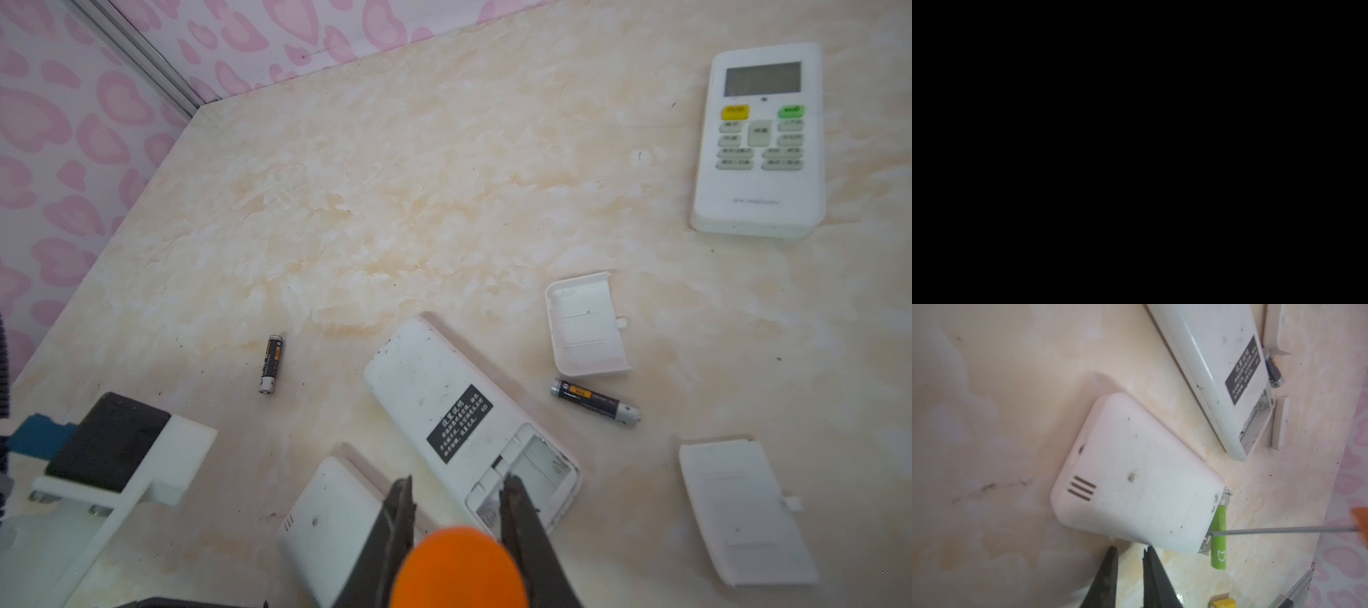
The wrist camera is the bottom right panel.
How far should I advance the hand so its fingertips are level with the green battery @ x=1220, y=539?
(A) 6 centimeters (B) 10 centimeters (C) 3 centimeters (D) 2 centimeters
D
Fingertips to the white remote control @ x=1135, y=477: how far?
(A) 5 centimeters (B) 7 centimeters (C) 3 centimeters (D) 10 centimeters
A
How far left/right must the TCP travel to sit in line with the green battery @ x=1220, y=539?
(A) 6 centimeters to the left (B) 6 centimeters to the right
B
